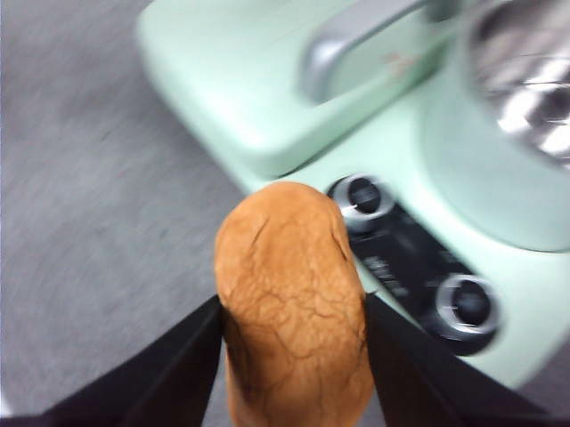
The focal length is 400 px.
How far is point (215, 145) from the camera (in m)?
0.285
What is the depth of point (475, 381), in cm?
7.5
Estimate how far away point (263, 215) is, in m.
0.116
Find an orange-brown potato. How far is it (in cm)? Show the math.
Location: (291, 294)
Edge pixels: (226, 312), (363, 299)
Apparent size = sqrt((363 - 226)^2 + (312 - 299)^2) = 138 px
Actual size ≈ 3.8 cm
Distance = focal length * actual size / apparent size = 400 * 3.8 / 138 = 11.0 cm
